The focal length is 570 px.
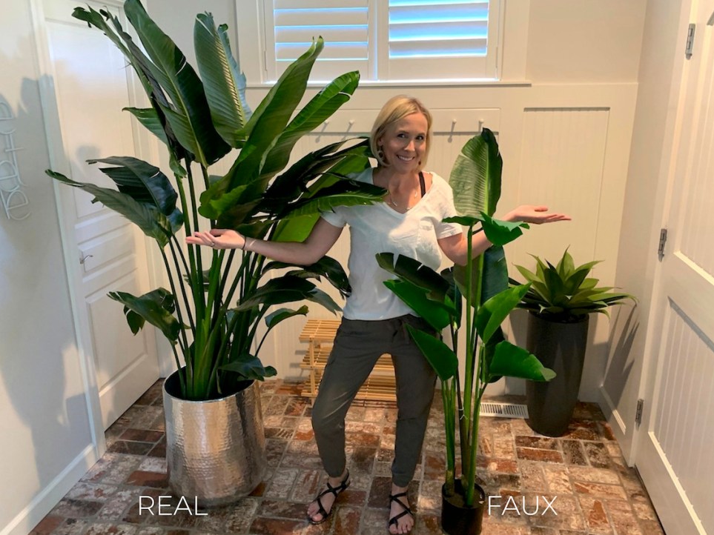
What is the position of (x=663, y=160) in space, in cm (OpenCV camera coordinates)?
(116, -40, 215)

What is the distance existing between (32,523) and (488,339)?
5.83 ft

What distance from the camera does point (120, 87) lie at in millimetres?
2693

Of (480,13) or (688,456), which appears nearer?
(688,456)

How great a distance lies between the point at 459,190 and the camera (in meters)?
1.81

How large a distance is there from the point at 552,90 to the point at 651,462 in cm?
163

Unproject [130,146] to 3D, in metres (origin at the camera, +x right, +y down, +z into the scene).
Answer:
(-1.11, -0.59, 2.78)

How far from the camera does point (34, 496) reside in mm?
2109

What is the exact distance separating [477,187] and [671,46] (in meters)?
1.03

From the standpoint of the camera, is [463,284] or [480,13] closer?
[463,284]

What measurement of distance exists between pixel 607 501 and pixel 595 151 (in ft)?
4.97

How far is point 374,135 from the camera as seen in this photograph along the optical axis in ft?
5.89

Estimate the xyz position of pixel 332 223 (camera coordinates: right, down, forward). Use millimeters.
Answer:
(-79, -143, 1841)

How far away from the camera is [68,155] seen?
7.45 feet

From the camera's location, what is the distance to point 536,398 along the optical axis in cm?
263

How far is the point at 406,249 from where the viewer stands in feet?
5.96

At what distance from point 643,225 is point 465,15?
1.21 meters

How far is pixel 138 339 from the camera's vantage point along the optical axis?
2978mm

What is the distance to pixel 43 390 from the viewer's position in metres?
2.15

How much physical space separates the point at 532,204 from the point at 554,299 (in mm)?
493
